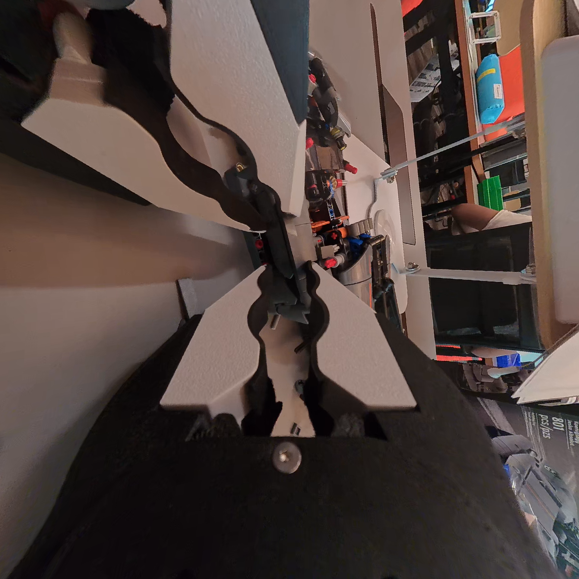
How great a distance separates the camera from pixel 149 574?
0.036 metres

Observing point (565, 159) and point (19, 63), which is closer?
point (19, 63)

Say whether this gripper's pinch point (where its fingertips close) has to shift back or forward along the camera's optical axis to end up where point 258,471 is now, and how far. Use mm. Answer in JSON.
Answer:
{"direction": "back", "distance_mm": 105}

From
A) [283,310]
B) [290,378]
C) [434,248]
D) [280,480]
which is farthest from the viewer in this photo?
[434,248]

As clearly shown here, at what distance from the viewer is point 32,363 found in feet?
0.299

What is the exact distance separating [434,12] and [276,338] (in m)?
2.379

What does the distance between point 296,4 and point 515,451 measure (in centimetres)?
53.6

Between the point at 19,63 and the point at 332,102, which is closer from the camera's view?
the point at 19,63

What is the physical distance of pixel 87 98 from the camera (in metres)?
0.063

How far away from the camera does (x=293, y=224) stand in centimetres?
13.7

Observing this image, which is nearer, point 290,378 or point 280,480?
point 280,480

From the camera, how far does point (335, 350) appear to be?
0.079 metres

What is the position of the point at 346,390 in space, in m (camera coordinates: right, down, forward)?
(0.016, 0.028, 0.067)

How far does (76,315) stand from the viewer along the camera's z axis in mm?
101

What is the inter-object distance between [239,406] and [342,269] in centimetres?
11.0

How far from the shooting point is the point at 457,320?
101.1 centimetres

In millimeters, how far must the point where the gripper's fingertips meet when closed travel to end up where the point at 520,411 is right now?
426

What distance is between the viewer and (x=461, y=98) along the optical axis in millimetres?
1355

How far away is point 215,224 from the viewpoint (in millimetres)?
152

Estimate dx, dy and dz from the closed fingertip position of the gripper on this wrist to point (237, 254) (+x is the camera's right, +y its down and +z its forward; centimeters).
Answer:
(-3.6, -0.9, 1.0)

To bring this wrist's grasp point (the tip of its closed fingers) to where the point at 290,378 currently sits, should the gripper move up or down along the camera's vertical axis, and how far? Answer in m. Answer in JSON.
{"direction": "down", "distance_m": 0.084}

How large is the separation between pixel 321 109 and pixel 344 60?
0.702ft

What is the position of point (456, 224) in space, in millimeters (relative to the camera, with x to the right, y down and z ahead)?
(767, -299, 1118)

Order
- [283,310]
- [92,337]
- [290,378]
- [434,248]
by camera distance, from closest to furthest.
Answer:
[92,337] < [283,310] < [290,378] < [434,248]

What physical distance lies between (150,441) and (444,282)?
3.930ft

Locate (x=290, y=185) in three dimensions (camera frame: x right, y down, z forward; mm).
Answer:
(0, -44, 103)

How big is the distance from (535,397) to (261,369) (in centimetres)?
30.9
